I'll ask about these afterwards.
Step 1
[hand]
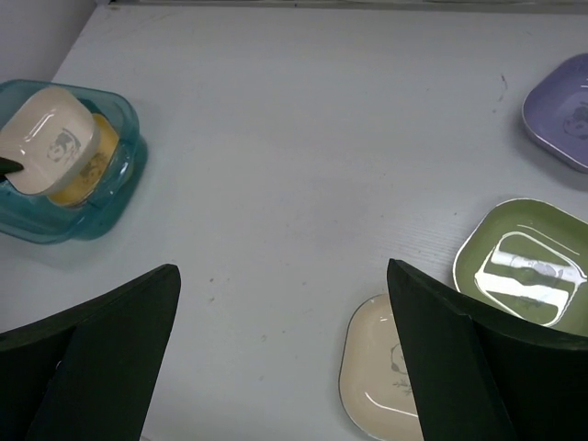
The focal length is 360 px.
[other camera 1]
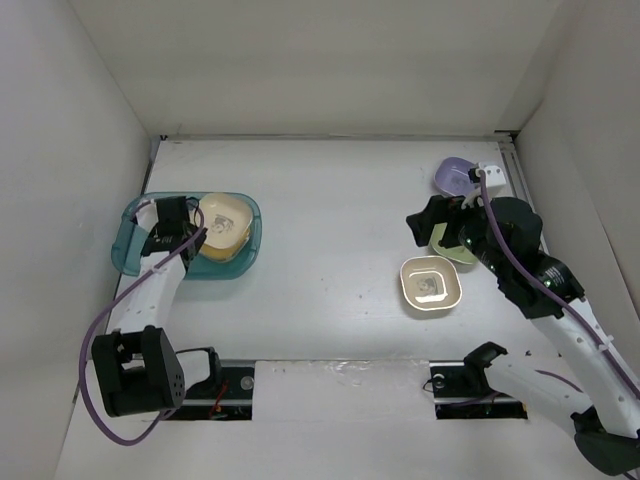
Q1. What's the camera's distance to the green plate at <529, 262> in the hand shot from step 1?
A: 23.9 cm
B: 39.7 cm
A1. B

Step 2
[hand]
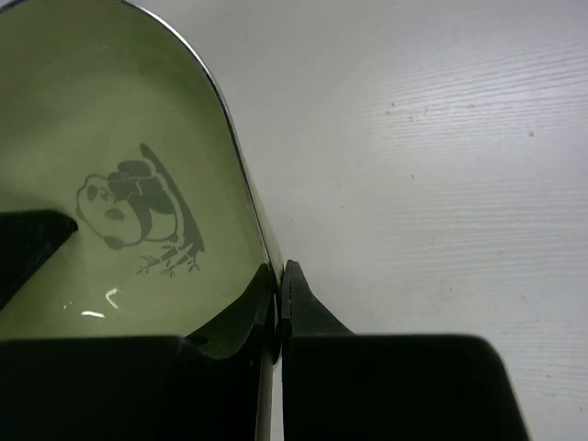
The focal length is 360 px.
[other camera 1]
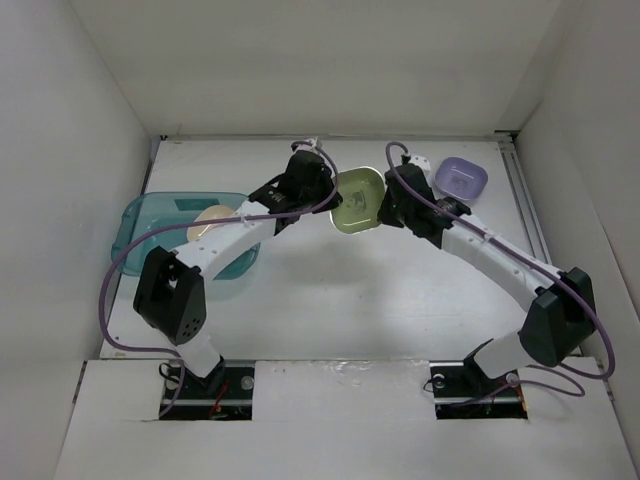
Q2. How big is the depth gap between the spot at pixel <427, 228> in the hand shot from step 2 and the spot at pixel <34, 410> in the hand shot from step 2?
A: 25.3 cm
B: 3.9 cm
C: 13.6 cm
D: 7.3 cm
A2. A

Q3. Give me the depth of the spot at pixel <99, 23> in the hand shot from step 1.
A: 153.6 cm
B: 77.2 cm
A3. B

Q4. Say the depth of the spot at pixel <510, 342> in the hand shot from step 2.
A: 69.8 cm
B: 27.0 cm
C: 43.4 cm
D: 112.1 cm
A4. B

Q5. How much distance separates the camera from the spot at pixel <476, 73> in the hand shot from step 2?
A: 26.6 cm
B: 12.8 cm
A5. A

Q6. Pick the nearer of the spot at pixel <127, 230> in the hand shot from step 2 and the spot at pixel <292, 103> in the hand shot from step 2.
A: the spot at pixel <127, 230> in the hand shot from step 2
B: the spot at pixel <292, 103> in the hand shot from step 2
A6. A

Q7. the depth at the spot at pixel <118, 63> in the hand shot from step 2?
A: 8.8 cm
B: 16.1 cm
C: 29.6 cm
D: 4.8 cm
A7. B

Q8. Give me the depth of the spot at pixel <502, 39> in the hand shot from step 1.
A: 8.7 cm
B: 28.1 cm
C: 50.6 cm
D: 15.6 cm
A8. C

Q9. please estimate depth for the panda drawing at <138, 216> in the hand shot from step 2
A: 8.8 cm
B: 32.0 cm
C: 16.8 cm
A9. C

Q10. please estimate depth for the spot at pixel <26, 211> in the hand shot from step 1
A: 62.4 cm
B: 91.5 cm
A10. A

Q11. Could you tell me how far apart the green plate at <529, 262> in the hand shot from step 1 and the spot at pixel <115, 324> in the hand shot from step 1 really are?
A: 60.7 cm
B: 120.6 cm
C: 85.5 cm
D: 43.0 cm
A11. D

